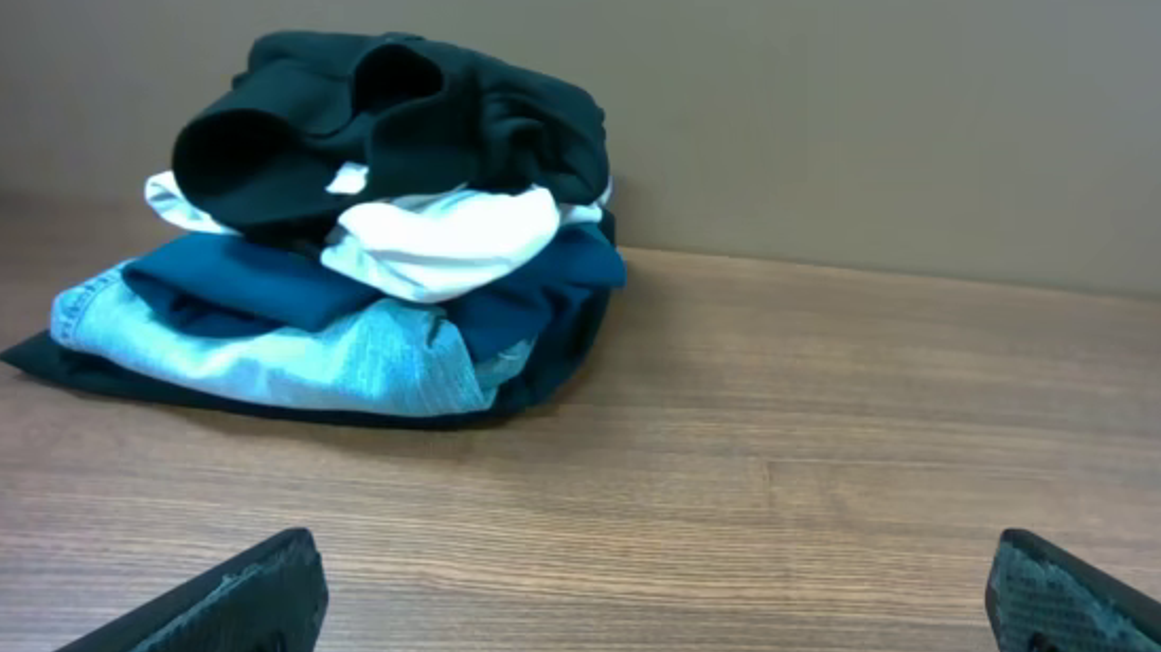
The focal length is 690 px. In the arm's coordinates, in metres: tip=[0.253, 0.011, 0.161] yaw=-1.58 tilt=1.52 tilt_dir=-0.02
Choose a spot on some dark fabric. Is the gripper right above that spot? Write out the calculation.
Dark fabric: at (503, 312)
Where the gripper would land: below the picture
Offset right in the picture ≈ -0.071 m
Offset up in the picture ≈ 0.254 m
Picture right, in the arm's axes = (cos(yaw), sin(yaw)) = (cos(-1.58), sin(-1.58)) = (-0.009, -1.000)
Picture up, in the arm's axes = (-sin(yaw), cos(yaw)) = (1.000, -0.009)
Move = offset right × picture right + offset up × picture up = -0.071 × (-0.009, -1.000) + 0.254 × (1.000, -0.009) = (0.255, 0.069) m
Target = tip + move = (0.253, 0.011) + (0.255, 0.069) = (0.508, 0.080) m
Length of the move = √(0.255² + 0.069²) = 0.264 m
Lined up (within 0.02 m)? 0.264 ≥ 0.02, so no
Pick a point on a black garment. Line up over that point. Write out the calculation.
Black garment: at (403, 104)
Where the gripper would land: below the picture
Offset right in the picture ≈ -0.122 m
Offset up in the picture ≈ 0.269 m
Picture right, in the arm's axes = (cos(yaw), sin(yaw)) = (cos(-1.58), sin(-1.58)) = (-0.009, -1.000)
Picture up, in the arm's axes = (-sin(yaw), cos(yaw)) = (1.000, -0.009)
Move = offset right × picture right + offset up × picture up = -0.122 × (-0.009, -1.000) + 0.269 × (1.000, -0.009) = (0.270, 0.120) m
Target = tip + move = (0.253, 0.011) + (0.270, 0.120) = (0.523, 0.131) m
Length of the move = √(0.270² + 0.120²) = 0.295 m
Lined up before moving (within 0.02 m)? 0.295 ≥ 0.02, so no
